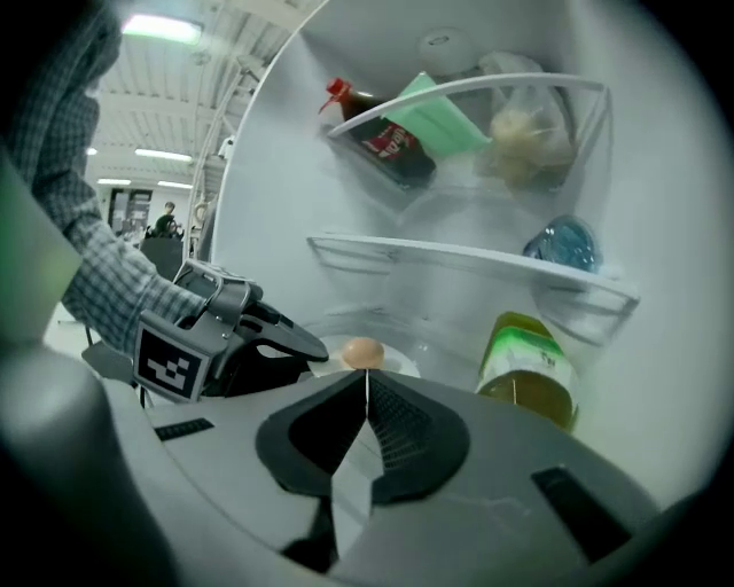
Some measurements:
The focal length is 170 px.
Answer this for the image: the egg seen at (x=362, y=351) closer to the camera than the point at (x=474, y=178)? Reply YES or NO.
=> YES
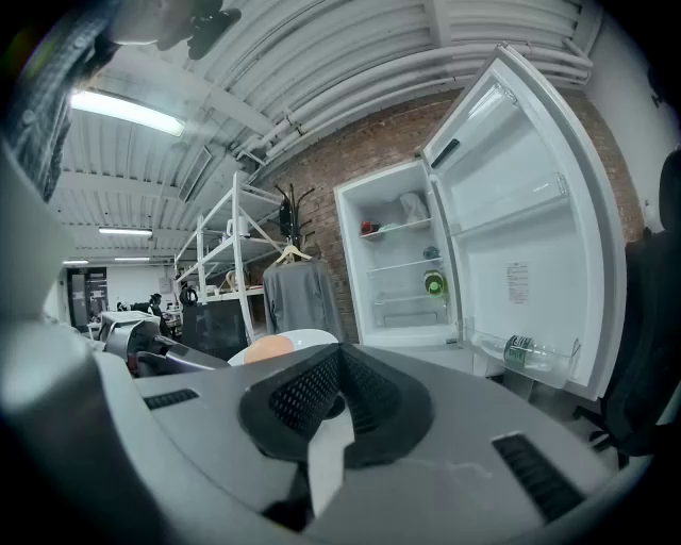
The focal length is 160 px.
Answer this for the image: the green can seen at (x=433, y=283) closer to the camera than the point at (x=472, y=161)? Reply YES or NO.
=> NO
